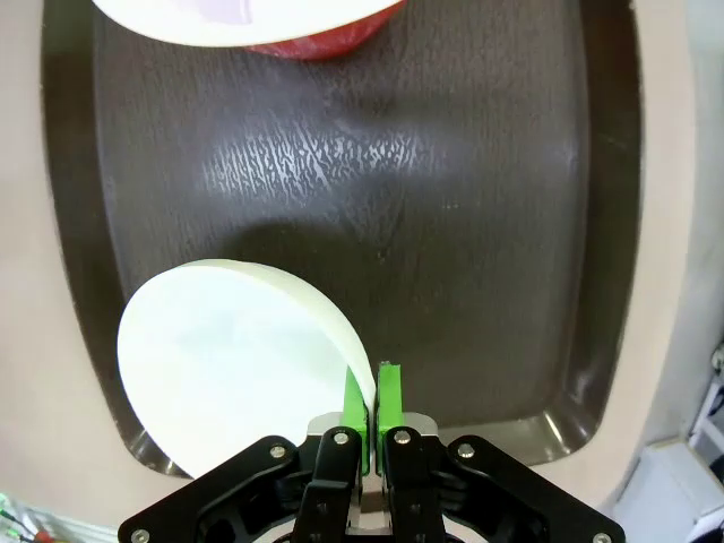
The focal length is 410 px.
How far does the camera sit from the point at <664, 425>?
Close to 140.6 cm.
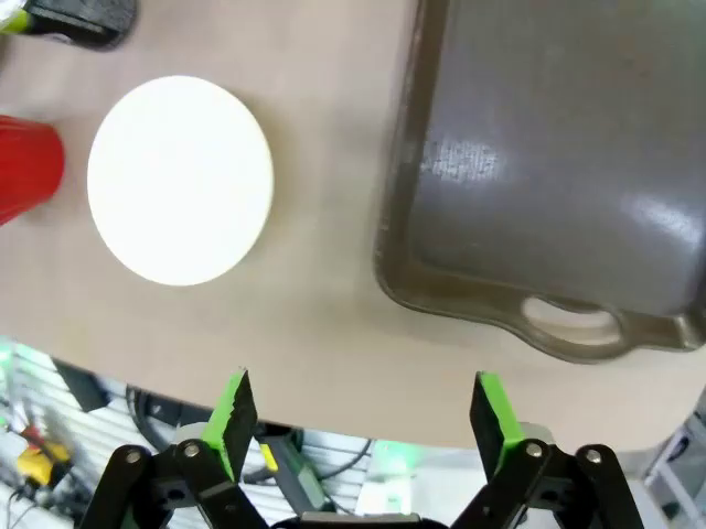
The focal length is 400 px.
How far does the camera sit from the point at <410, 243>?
Close to 24.5 cm.
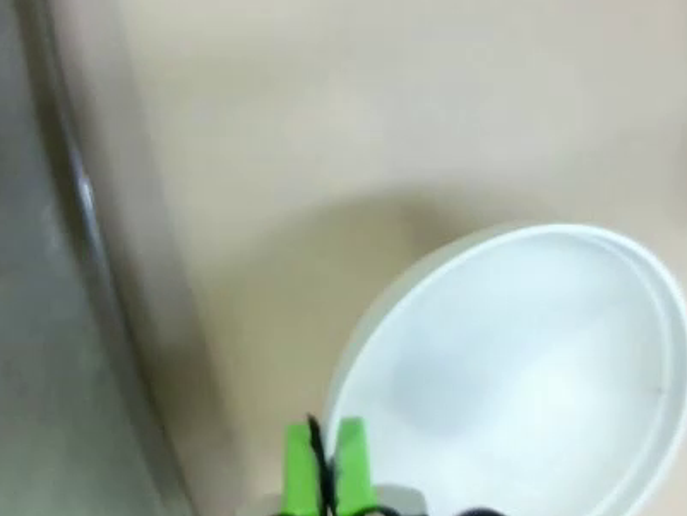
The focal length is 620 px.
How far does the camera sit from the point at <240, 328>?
Close to 21.2 cm.
